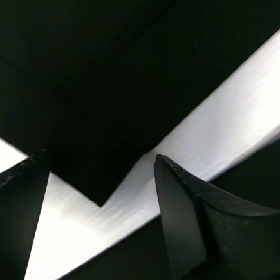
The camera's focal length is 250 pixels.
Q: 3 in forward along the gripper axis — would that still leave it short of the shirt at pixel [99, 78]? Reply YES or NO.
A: NO
